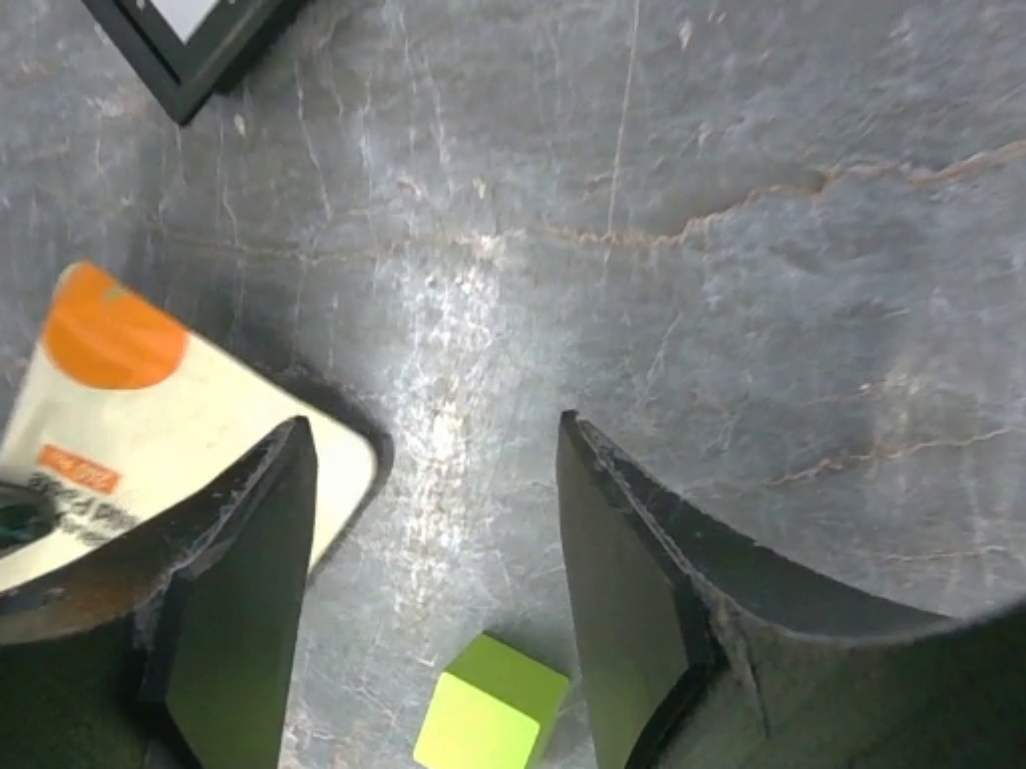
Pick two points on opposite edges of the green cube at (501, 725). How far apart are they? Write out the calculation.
Physical span ≈ 2.6 cm
Opposite edges: (435, 693), (543, 746)
Span in the image = √((543 - 435)² + (746 - 693)²) = 120 px
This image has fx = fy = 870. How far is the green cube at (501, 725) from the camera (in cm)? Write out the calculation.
Distance from the camera = focal length · physical span / span in the image = 870 · 2.6 / 120 = 18.9 cm
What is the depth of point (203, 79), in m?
0.215
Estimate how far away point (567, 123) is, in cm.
20.2
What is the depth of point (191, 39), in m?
0.217
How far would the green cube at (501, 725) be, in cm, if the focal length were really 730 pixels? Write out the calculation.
Distance from the camera = focal length · physical span / span in the image = 730 · 2.6 / 120 = 15.8 cm
